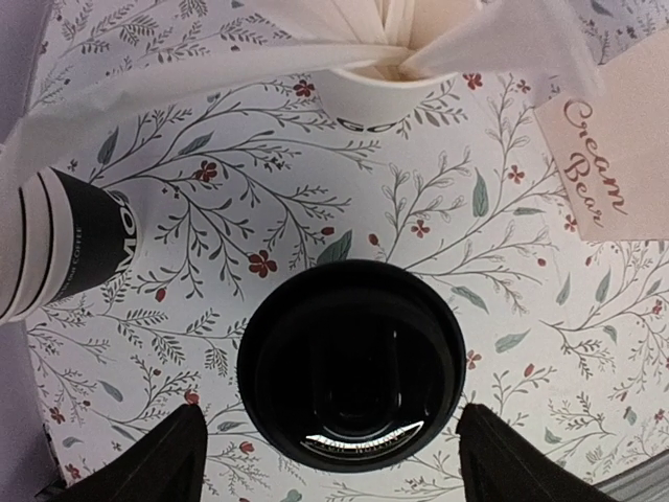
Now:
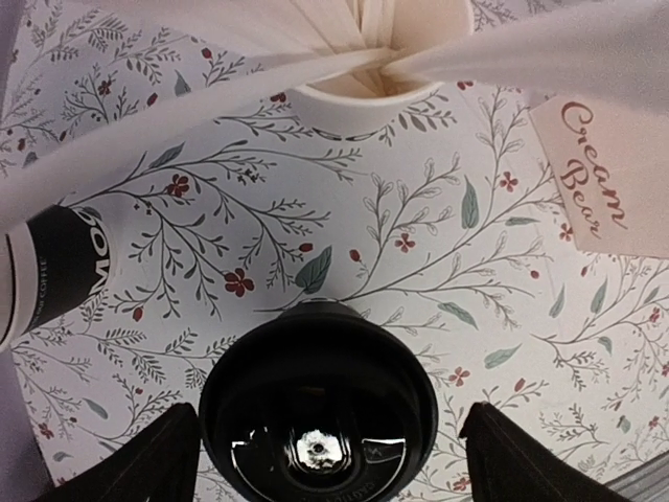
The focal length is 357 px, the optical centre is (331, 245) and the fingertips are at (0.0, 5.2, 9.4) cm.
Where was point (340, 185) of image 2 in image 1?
[360, 174]
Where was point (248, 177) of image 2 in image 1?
[274, 164]
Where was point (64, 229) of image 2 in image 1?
[96, 205]
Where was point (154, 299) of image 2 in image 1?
[177, 280]
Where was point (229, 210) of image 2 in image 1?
[255, 195]
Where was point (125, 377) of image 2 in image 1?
[144, 358]
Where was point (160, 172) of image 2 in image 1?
[189, 158]
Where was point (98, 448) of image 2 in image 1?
[111, 432]
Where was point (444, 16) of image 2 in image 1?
[454, 9]
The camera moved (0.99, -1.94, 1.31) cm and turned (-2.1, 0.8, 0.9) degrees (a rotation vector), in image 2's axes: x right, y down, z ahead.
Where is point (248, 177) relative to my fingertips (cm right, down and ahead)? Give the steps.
In image 1: (274, 164)
Lens distortion: small
Without the rotation = (274, 164) rotated by (2.1, -0.8, -0.9) degrees = (267, 151)
Parallax in y = 151 - 177 = -26 px
Pixels from centre = 151 - 245 = -94 px
Depth = (focal length * move down - pixels from centre * move ahead) / parallax = (357 * (-1.94) - (-94) * 1.31) / (-26) = (-692.58 - (-123.14)) / (-26) = -569.44 / (-26) = 21.9 cm
Right of the camera: about -5.3 cm
Down from the camera: about -4.3 cm
Offset = (right, down, depth) - fingertips = (-5.3, -4.3, 21.9) - (0.0, 5.2, 9.4) = (-5.3, -9.5, 12.5) cm
Would the fingertips close on that exact spot? no
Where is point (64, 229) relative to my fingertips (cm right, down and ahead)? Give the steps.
In image 1: (96, 205)
Lens distortion: too large to triangulate
Depth by eye: about 16.2 cm
Right of the camera: about -15.0 cm
Down from the camera: about -0.9 cm
Offset = (right, down, depth) - fingertips = (-15.0, -0.9, 16.2) - (0.0, 5.2, 9.4) = (-15.0, -6.1, 6.8) cm
Would the fingertips close on that exact spot? no
